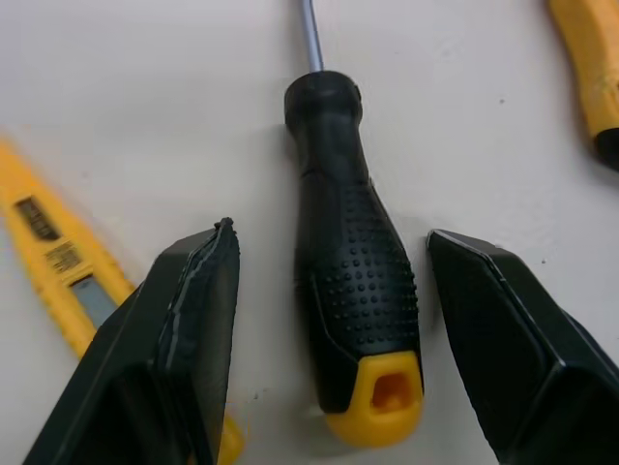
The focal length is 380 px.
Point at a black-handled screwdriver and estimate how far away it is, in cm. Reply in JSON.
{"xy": [356, 291], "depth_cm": 7.9}
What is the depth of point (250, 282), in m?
0.097
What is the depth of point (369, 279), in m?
0.080
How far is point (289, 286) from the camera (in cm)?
9.6
